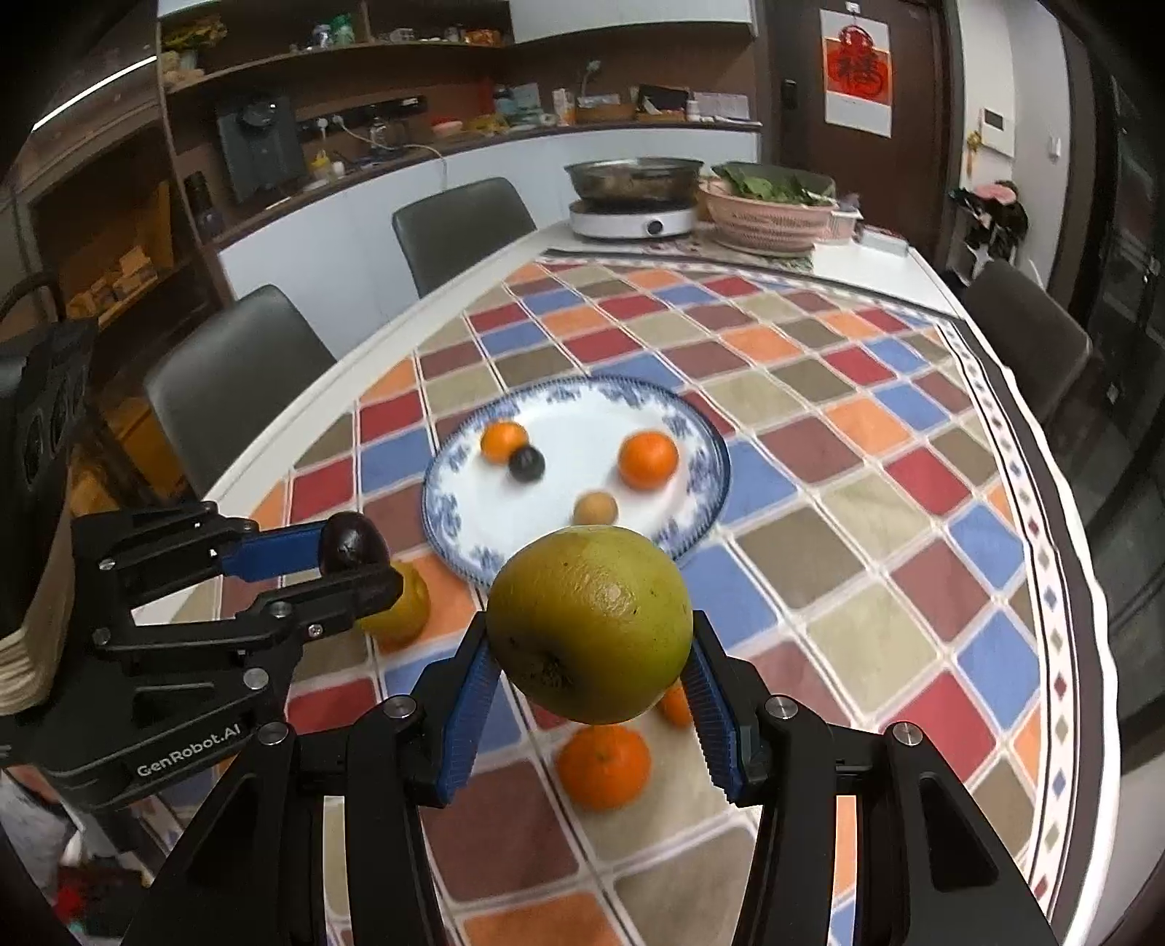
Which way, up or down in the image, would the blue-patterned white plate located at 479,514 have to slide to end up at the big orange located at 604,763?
down
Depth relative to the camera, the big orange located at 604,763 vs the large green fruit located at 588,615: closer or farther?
farther
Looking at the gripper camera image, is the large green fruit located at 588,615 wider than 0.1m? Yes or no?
No
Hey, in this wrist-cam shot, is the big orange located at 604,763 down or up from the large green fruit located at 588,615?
down
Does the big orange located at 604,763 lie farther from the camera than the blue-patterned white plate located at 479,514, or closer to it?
closer
